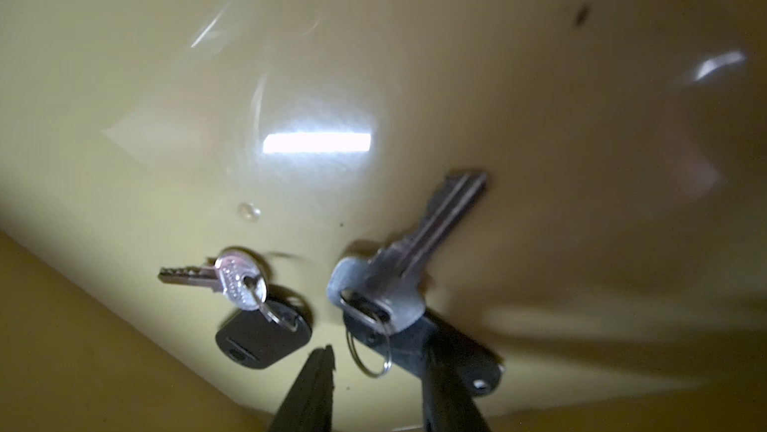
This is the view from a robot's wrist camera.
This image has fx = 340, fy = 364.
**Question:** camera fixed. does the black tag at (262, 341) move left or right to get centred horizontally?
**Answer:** Right.

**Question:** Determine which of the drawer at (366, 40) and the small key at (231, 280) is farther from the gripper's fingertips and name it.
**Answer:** The drawer.

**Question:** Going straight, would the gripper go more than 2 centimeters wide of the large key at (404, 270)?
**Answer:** Yes.

